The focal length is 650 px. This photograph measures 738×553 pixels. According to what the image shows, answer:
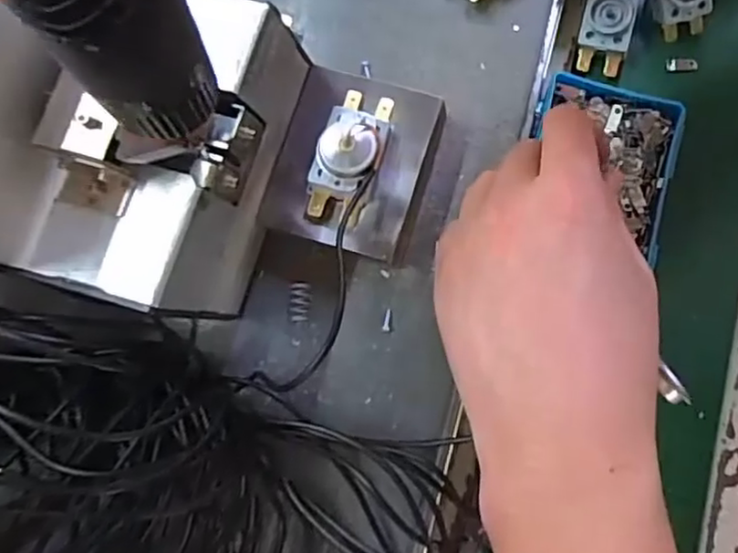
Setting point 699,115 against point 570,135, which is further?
point 699,115

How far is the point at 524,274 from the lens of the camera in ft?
0.681

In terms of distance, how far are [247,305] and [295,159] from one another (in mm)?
76

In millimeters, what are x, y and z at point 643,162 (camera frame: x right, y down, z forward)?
(141, -58, 310)

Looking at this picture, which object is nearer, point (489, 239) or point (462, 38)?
point (489, 239)

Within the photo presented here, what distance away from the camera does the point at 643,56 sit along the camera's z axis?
1.086 ft

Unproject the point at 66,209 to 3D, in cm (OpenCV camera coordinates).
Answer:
(-11.0, -2.7, 25.7)

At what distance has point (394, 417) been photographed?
0.306 meters

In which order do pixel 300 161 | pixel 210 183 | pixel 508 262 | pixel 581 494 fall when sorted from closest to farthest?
pixel 581 494, pixel 508 262, pixel 210 183, pixel 300 161

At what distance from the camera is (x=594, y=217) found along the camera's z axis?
0.206m

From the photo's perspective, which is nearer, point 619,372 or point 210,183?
point 619,372

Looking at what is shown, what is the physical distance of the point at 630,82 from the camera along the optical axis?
0.330 m

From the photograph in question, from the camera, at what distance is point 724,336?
0.308 metres

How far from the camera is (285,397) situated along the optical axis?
314mm

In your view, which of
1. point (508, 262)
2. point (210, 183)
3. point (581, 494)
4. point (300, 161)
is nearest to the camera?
point (581, 494)

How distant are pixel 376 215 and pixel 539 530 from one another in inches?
5.92

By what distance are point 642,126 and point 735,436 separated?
0.159 m

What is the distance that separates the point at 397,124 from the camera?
29.4 cm

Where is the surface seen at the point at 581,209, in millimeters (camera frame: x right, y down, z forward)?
(71, -22, 207)

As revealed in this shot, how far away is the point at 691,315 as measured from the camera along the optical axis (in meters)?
0.309

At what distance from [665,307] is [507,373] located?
0.150 m

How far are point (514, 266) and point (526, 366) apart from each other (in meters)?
0.033

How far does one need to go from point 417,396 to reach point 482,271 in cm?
10.8
